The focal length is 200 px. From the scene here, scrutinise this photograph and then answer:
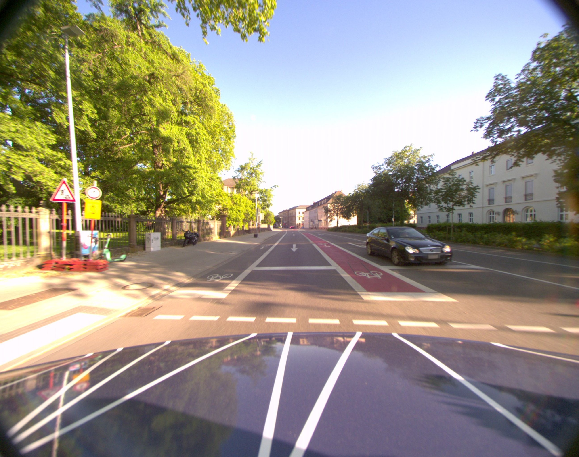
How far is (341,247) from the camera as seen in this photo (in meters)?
14.5

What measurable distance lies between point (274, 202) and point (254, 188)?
7.23 meters

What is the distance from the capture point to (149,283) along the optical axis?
6.23 metres

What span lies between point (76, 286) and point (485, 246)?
21.2 meters

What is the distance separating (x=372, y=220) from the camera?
51.0 m

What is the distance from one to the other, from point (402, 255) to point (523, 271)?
13.3 ft

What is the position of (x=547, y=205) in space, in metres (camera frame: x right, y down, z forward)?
(34.28, -3.43, 27.12)

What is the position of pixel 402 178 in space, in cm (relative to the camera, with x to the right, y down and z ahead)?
(1438, -671, 2609)

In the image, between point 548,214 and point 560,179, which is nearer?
point 560,179

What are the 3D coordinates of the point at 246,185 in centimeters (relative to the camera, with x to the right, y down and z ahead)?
(-1135, -1167, 5197)

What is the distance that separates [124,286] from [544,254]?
1862 centimetres

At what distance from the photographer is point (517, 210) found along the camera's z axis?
31.0 meters

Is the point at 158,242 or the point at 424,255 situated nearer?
the point at 424,255

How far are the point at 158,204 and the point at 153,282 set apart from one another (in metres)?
13.5

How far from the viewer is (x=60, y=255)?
7.53 metres

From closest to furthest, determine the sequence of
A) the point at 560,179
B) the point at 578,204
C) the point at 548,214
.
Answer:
the point at 578,204 → the point at 560,179 → the point at 548,214

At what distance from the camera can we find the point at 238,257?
1173cm

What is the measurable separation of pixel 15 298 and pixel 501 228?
96.3ft

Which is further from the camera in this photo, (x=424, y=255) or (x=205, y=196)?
(x=205, y=196)

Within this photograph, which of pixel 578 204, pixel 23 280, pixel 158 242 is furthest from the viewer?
pixel 578 204

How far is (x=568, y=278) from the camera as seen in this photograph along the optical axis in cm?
582

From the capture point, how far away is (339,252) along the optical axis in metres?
12.3

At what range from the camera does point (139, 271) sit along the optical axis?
760cm
